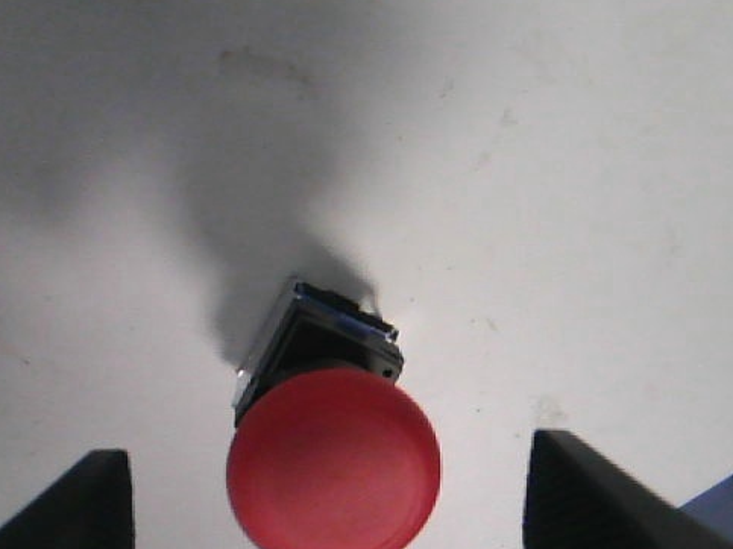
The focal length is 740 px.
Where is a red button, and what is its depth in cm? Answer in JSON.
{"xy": [334, 461], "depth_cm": 13.0}
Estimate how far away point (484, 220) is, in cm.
20.7
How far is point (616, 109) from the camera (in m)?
0.20
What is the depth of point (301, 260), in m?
0.20
